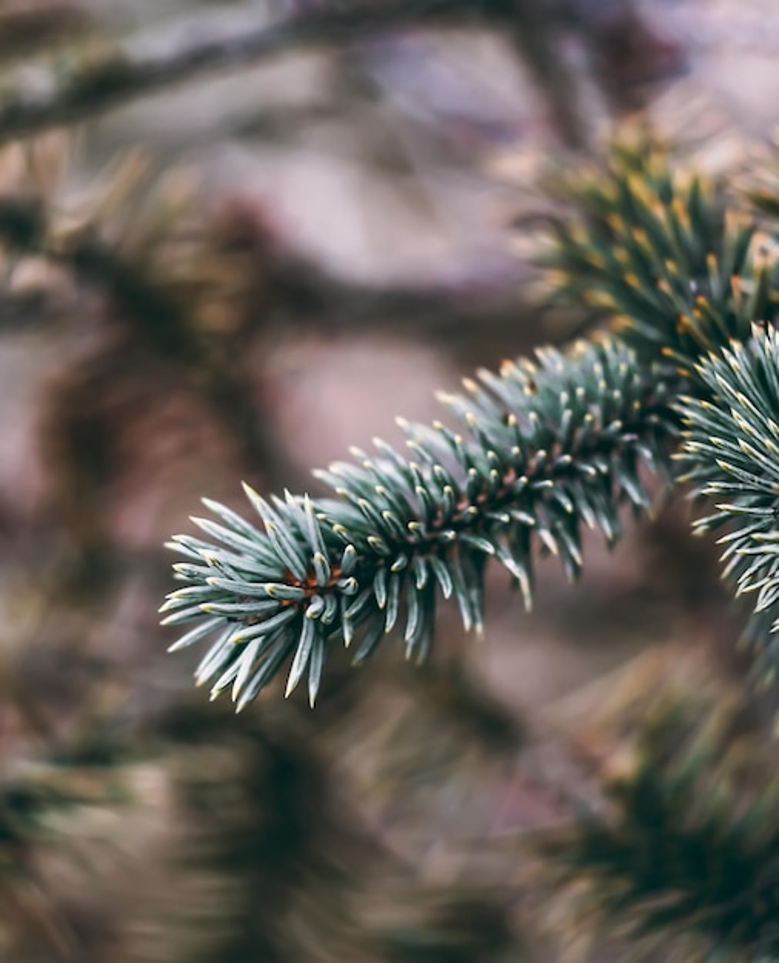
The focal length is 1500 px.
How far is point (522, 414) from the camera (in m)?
0.270
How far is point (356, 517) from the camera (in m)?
0.251
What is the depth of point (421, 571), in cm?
24.9
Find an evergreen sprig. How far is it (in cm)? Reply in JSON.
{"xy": [427, 520], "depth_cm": 25.4}
